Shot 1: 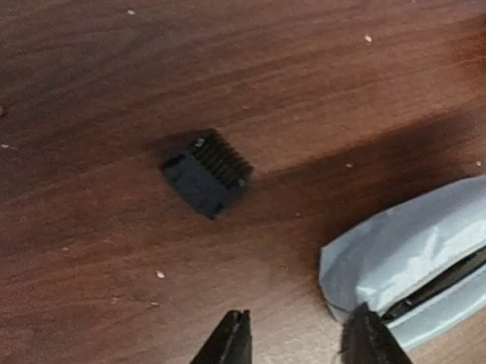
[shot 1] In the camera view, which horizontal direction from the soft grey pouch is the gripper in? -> left
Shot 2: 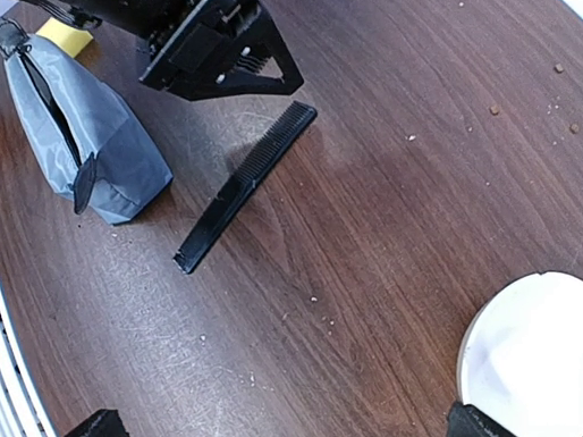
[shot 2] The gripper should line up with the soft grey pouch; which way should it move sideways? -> left
